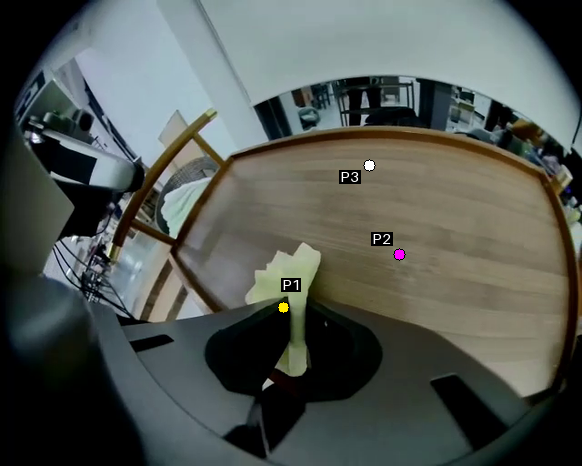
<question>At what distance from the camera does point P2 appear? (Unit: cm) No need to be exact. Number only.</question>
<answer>9</answer>
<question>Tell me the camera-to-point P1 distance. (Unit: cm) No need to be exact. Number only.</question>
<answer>9</answer>
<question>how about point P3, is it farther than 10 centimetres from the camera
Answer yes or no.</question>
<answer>yes</answer>
